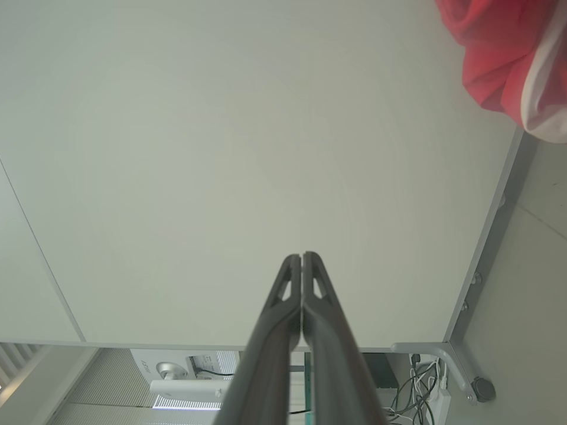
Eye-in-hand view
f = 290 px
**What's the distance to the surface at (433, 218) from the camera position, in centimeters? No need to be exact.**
70 cm

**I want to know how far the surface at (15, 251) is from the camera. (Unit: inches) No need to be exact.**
31 in

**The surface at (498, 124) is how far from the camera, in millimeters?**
605 mm

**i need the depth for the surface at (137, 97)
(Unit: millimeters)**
623 mm

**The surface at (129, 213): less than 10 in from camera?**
no

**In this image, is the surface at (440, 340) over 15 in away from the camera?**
yes

